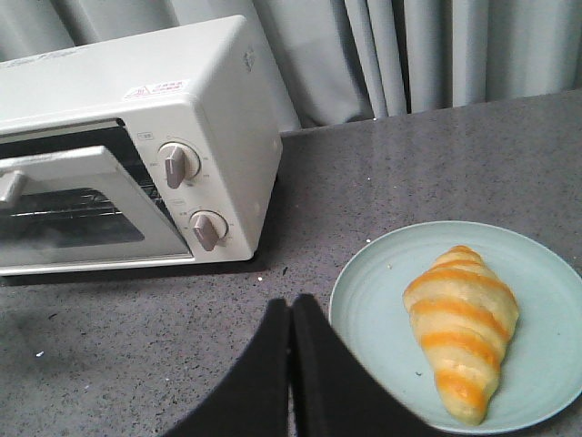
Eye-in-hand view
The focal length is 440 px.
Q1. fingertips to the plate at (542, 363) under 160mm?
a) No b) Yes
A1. a)

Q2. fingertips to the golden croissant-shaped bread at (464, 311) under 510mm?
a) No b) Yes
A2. b)

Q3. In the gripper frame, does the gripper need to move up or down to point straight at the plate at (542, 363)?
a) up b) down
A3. b)

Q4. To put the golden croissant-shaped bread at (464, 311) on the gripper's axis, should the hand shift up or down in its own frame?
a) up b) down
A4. b)

